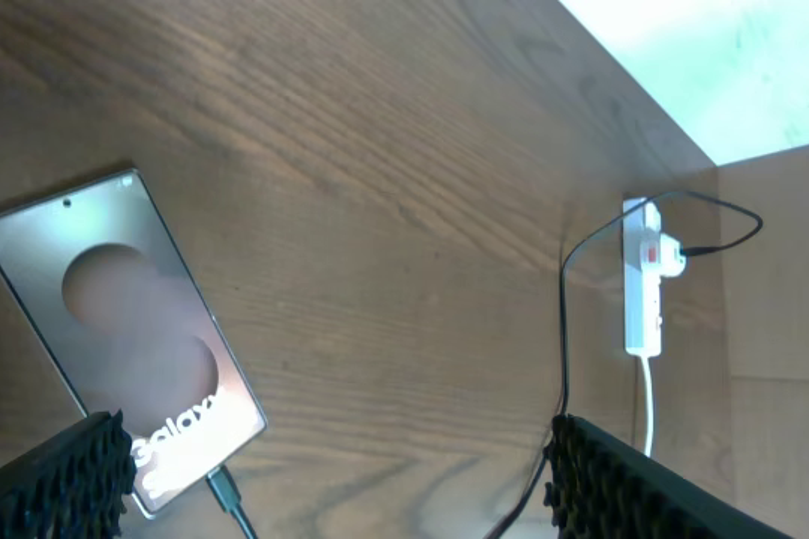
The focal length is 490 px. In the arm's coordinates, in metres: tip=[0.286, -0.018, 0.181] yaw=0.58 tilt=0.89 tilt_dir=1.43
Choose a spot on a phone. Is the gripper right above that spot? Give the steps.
Phone: at (83, 252)
Spot straight below the gripper: (108, 385)
Error right in the image ≈ -0.017 m
Error up in the image ≈ 0.063 m
Image right, in the arm's axes = (cos(yaw), sin(yaw)) = (cos(0.58), sin(0.58)) = (0.836, 0.548)
Image up, in the arm's axes = (-sin(yaw), cos(yaw)) = (-0.548, 0.836)
Move = error right * image right + error up * image up = -0.017 * (0.836, 0.548) + 0.063 * (-0.548, 0.836) = (-0.049, 0.043) m
Goal = tip + move = (0.286, -0.018) + (-0.049, 0.043) = (0.237, 0.025) m
Distance to move = sqrt((-0.049)^2 + 0.043^2) = 0.065 m
Lined up (within 0.02 m)? 0.065 >= 0.02, so no
